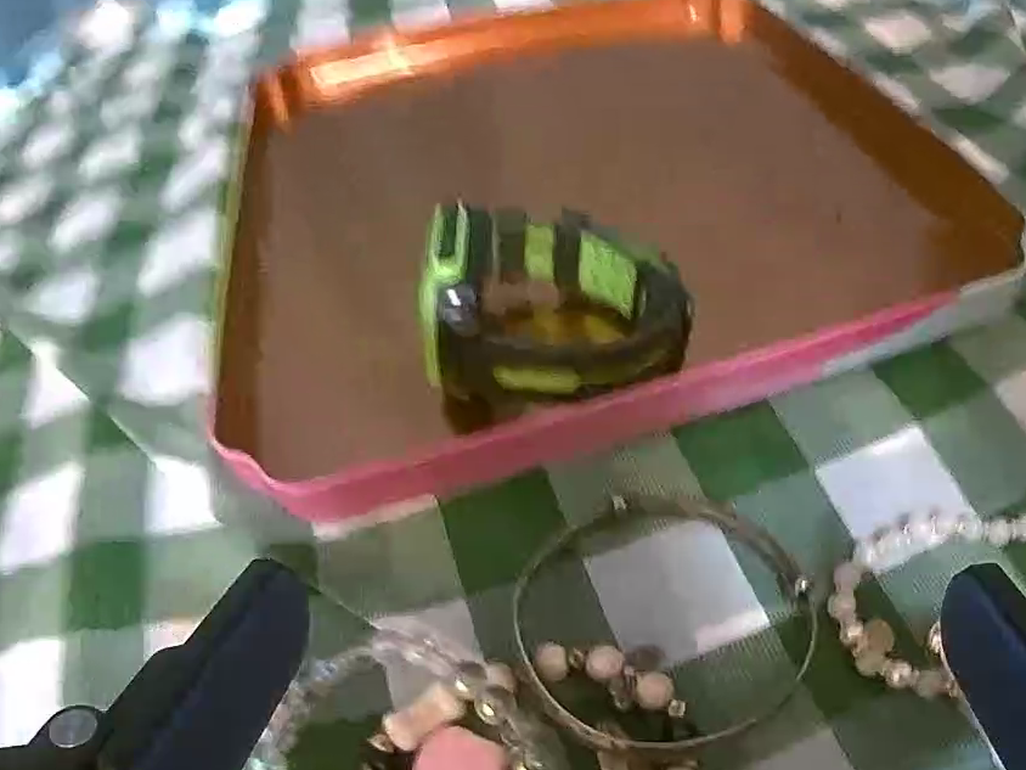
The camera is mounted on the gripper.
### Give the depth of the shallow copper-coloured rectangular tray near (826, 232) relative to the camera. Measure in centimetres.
It's 24.4 cm away.

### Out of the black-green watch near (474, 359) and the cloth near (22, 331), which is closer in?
Pretty sure it's the black-green watch.

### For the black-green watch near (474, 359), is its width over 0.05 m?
yes

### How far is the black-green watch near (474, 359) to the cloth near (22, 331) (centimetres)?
Just about 18.2 cm.

